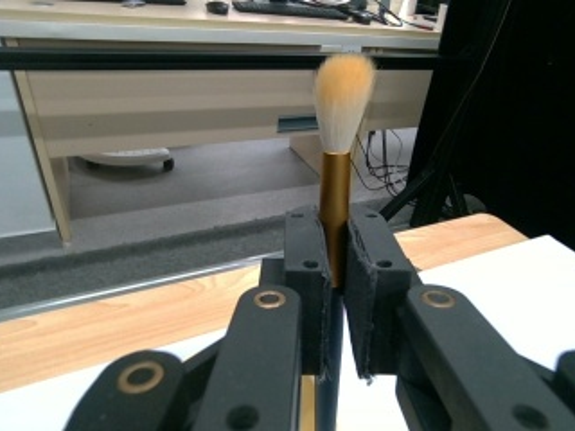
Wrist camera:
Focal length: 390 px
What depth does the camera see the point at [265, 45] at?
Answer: 47.7 in
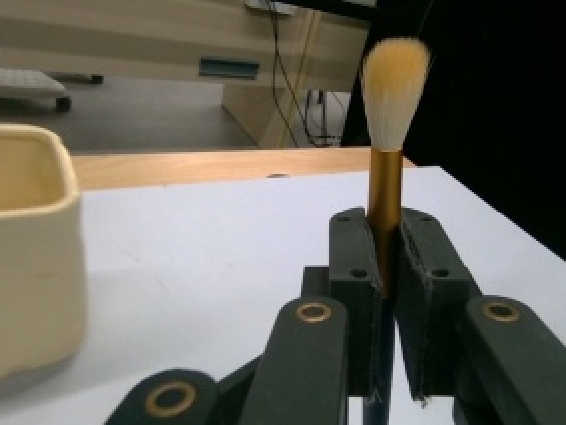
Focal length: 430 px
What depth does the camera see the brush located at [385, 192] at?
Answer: 3.8 in
